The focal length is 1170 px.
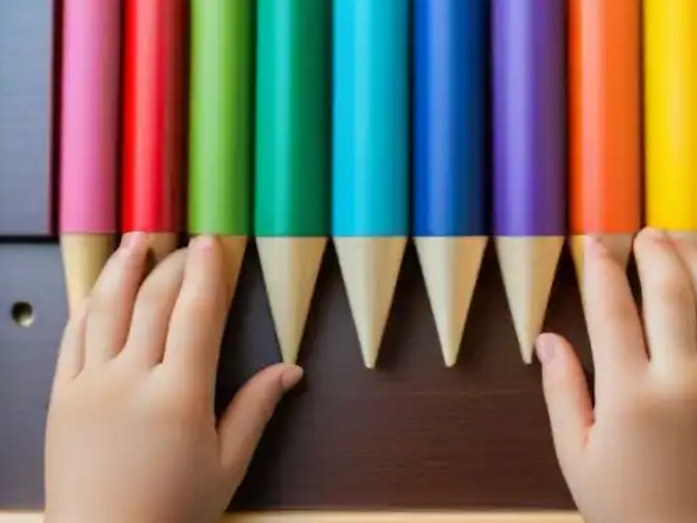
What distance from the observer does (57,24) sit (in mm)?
498

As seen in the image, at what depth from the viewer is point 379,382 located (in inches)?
19.5

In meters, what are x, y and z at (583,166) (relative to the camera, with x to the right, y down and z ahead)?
(0.10, -0.04, 0.47)

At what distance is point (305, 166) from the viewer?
478 mm

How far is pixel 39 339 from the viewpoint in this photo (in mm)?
506

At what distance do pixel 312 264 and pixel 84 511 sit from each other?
13 centimetres

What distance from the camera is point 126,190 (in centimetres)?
49

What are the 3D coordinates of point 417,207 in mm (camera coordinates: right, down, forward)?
(28, -23, 482)

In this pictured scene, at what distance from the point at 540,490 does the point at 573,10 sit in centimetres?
20

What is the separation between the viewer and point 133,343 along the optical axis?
18.7 inches

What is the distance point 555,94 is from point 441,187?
61 mm

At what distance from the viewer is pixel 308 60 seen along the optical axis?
0.48 m

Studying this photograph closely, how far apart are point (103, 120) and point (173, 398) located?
0.38ft

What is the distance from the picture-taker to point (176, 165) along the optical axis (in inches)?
19.1

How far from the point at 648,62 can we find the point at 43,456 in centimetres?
30

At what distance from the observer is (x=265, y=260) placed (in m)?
0.48

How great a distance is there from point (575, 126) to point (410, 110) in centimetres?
7

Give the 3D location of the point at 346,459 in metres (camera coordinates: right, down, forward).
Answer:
(0.00, 0.08, 0.50)
